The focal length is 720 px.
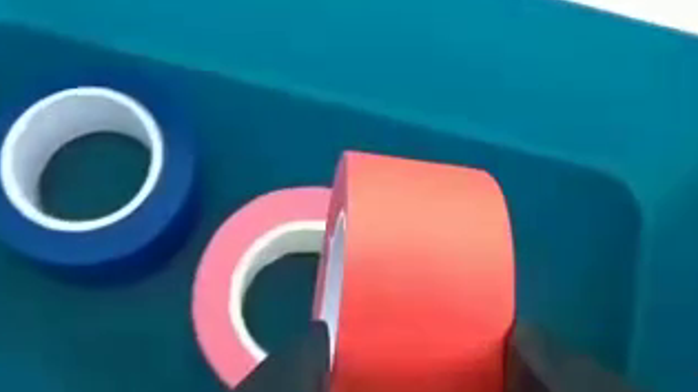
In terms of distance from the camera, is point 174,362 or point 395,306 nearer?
point 395,306

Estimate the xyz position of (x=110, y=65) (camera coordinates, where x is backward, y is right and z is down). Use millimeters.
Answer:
(-229, -75, -41)

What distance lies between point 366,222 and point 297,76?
0.439ft

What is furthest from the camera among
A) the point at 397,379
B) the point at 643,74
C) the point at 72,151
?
the point at 72,151

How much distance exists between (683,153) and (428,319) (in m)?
0.152

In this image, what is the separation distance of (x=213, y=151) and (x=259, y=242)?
0.047 m

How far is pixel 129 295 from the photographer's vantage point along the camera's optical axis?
0.689 ft

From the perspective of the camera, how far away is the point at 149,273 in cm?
21.1

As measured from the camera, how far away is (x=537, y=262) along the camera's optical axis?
0.221m

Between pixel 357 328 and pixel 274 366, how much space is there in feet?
0.040

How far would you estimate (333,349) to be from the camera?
9.7 centimetres

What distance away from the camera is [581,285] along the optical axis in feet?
0.720

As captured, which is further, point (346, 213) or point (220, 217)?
point (220, 217)

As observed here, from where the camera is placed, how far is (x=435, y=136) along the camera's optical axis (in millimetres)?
233

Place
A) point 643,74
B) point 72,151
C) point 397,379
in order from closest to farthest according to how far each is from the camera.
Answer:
point 397,379
point 643,74
point 72,151

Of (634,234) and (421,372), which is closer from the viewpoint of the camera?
(421,372)

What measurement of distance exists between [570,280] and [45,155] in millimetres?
161

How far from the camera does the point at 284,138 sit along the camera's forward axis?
229mm

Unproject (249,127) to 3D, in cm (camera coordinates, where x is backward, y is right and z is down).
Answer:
(-22.9, -3.1, -2.1)

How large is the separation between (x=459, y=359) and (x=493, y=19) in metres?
0.116

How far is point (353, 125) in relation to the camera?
23.2 cm

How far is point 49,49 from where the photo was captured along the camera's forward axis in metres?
0.230

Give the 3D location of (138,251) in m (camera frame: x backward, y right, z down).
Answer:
(-0.191, -0.056, 0.015)
